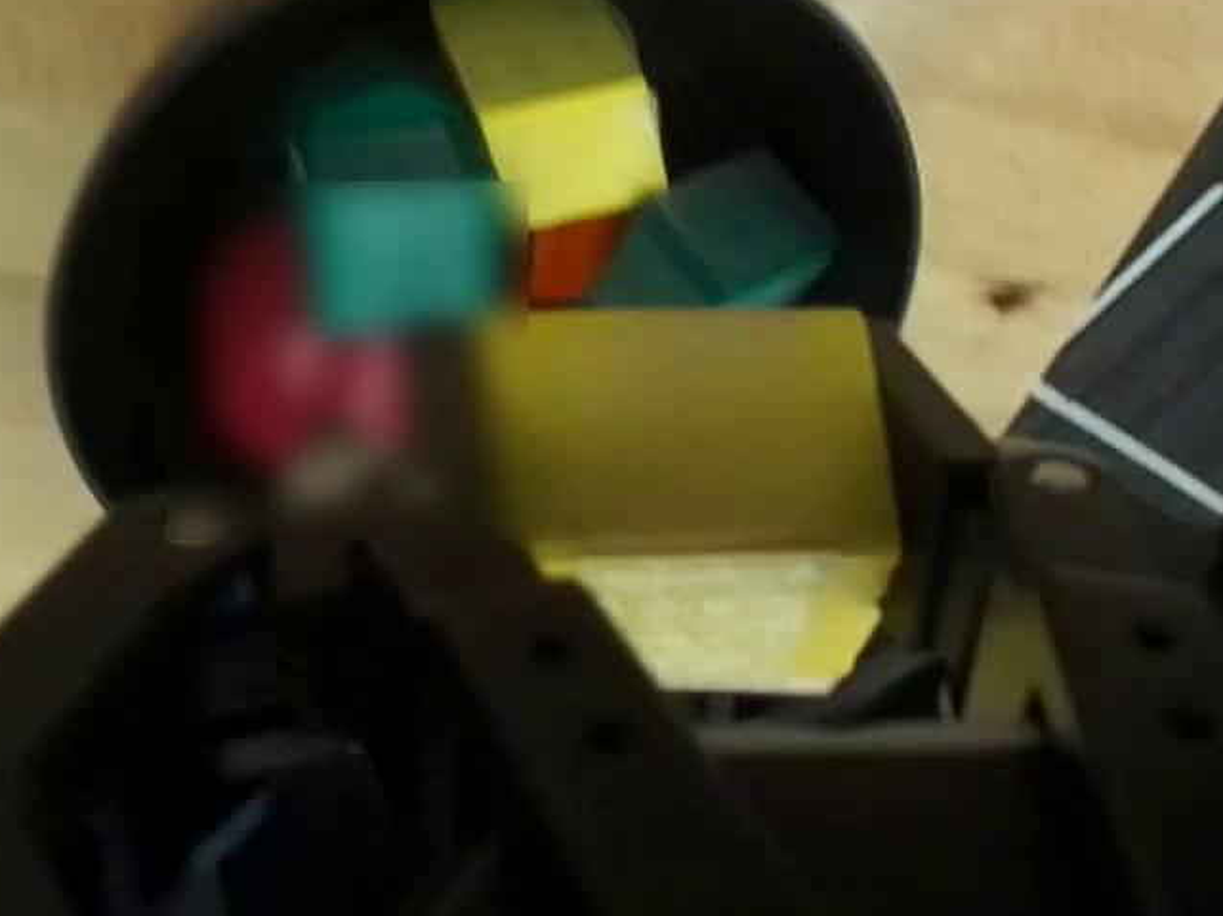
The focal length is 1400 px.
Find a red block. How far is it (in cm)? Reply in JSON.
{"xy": [577, 245], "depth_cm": 30.3}
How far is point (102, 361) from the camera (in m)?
0.270
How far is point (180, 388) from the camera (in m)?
0.302
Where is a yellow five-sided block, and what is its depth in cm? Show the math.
Position in the image: (535, 39)
Edge pixels: (480, 125), (637, 58)
Apparent size = √((637 - 480)² + (125 - 58)²) = 171 px
True size ≈ 3.4 cm
Depth = focal length · true size / apparent size = 1400 · 3.4 / 171 = 27.8 cm
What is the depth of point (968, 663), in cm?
12.7
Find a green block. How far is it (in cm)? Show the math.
Position in the image: (729, 245)
Edge pixels: (628, 229), (832, 229)
Apparent size = 832 - 628 = 204 px
True size ≈ 4.3 cm
Depth = focal length · true size / apparent size = 1400 · 4.3 / 204 = 29.5 cm
